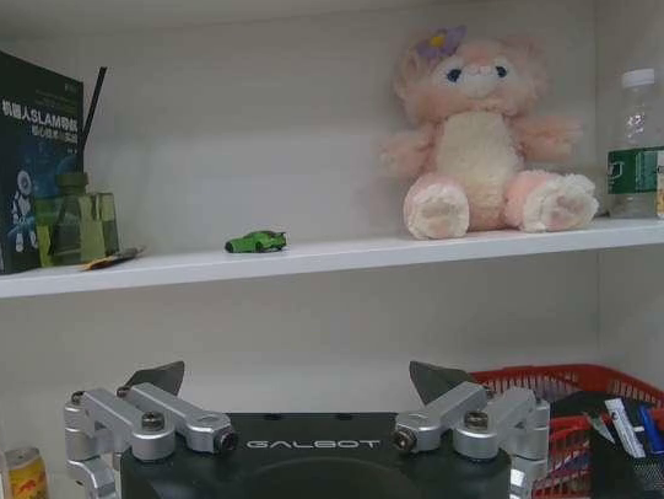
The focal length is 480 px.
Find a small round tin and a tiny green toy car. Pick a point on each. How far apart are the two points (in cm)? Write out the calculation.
Small round tin: pixel (30, 488), depth ≈ 63.2 cm
Tiny green toy car: pixel (255, 241), depth ≈ 56.4 cm
Difference in the image plane ≈ 44.1 cm
Depth difference = 63.2 − 56.4 = 6.8 cm
Distance = √(difference in the image plane² + depth difference²) = √(44.1² + 6.8²) = 44.6 cm
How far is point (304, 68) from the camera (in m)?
0.71
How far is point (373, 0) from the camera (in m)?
0.66
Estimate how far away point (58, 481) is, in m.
0.76
